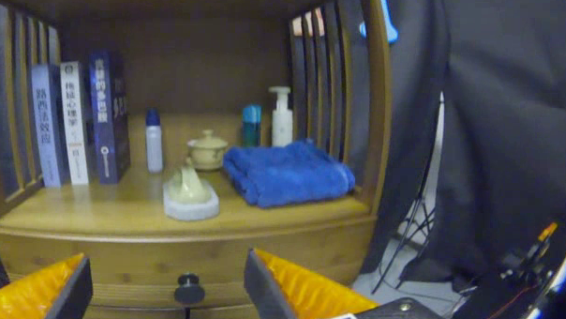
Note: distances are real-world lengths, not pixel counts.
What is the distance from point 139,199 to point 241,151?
19.8cm

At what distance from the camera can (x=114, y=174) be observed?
0.48 meters

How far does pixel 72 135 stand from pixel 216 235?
1.067 feet

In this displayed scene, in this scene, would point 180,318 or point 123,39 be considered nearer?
point 180,318

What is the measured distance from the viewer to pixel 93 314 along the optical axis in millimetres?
333

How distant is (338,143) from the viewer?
556mm

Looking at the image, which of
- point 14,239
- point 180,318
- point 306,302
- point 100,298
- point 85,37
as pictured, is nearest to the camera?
point 306,302

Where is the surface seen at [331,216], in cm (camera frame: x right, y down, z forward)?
(7.3, 9.1, 43.2)

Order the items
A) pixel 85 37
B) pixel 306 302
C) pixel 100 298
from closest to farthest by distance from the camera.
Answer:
pixel 306 302 < pixel 100 298 < pixel 85 37

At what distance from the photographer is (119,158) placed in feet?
1.66

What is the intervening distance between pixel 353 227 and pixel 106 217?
1.140 feet

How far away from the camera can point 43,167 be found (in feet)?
1.36

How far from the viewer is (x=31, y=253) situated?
27.7 centimetres

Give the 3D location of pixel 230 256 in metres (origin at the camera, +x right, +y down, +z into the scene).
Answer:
(-0.059, 0.142, 0.371)

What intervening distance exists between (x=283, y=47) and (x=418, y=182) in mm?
776

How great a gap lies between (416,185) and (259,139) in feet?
2.52

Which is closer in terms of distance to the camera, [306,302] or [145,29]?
[306,302]

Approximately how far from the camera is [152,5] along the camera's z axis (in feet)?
1.48

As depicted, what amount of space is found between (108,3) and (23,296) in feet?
1.74

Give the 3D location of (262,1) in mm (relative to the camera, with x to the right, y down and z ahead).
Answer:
(-12, -327, 498)

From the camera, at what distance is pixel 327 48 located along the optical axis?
53.0cm

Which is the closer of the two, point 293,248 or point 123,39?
point 293,248

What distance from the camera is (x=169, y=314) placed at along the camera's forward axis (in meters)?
0.37
